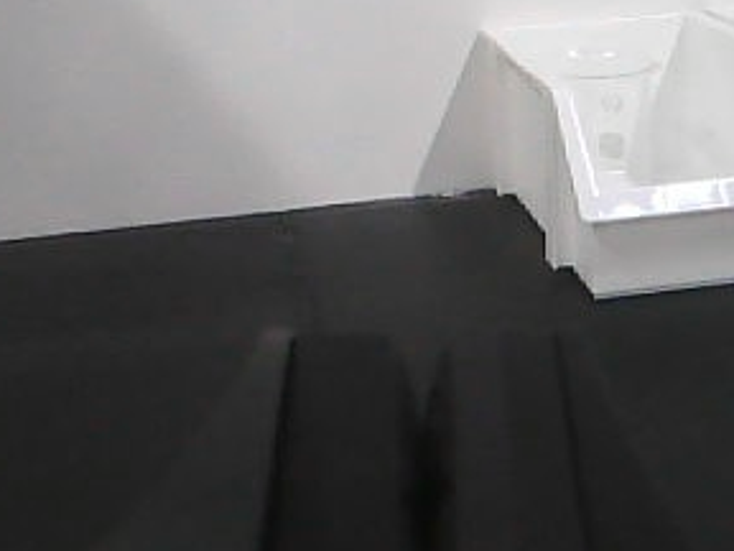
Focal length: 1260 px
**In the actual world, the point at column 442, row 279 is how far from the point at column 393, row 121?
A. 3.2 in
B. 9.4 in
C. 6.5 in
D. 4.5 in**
C

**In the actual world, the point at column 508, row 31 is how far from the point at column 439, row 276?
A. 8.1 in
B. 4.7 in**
A

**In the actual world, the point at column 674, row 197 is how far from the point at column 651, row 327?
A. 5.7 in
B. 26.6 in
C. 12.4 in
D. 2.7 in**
D

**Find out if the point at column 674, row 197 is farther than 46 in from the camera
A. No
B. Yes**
A

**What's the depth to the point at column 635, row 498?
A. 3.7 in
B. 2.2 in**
A

